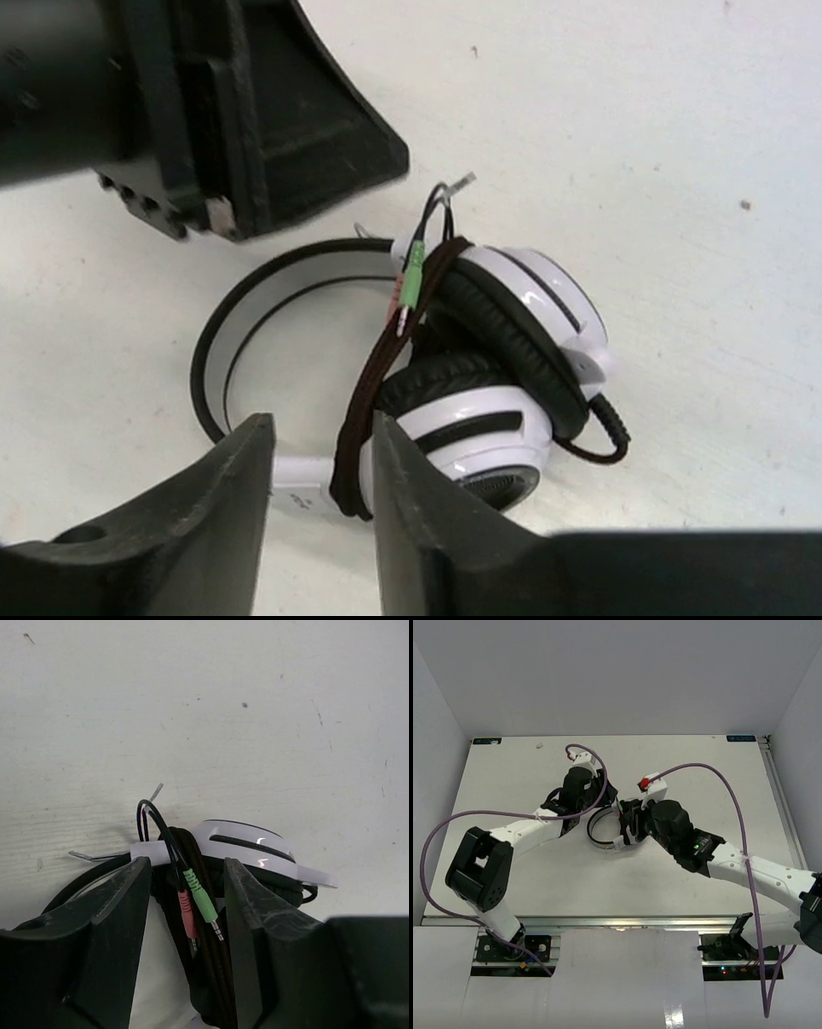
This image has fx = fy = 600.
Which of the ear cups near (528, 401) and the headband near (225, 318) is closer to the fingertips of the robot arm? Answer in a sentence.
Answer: Of the ear cups near (528, 401) and the headband near (225, 318), the one closer to the gripper's fingertips is the ear cups.
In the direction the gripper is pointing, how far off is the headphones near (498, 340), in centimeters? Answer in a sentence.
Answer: For the fingertips to be even with the headphones near (498, 340), the arm must advance 8.6 cm.
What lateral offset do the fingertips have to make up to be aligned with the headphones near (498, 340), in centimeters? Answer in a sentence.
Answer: The left-right offset of the headphones near (498, 340) with respect to the end effector is 7.0 cm right.
